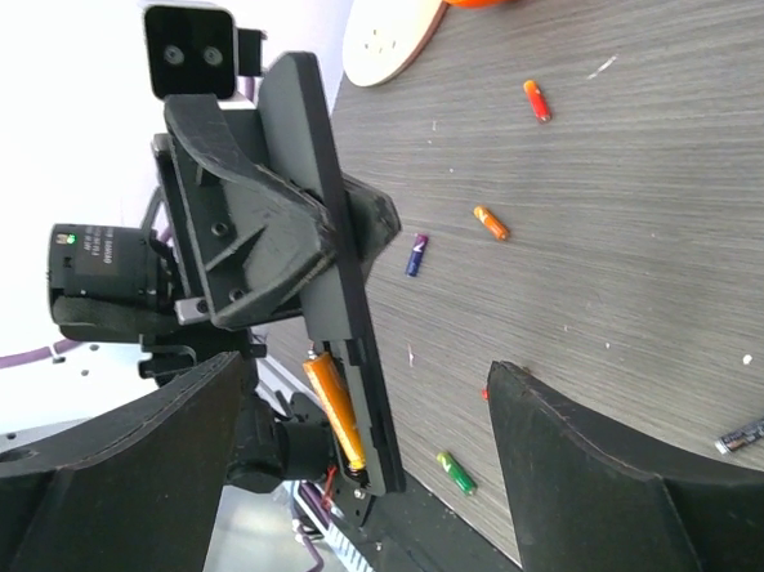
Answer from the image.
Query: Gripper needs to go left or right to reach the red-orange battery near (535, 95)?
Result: right
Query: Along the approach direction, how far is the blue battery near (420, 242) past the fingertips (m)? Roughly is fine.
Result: about 0.29 m
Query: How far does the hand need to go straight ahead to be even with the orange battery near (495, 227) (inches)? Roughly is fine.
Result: about 10 in
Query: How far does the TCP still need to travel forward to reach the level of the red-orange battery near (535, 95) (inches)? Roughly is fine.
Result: about 13 in
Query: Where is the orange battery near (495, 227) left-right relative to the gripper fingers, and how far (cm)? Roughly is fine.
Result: right by 11 cm
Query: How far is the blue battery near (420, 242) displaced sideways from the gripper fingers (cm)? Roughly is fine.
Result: right by 5 cm
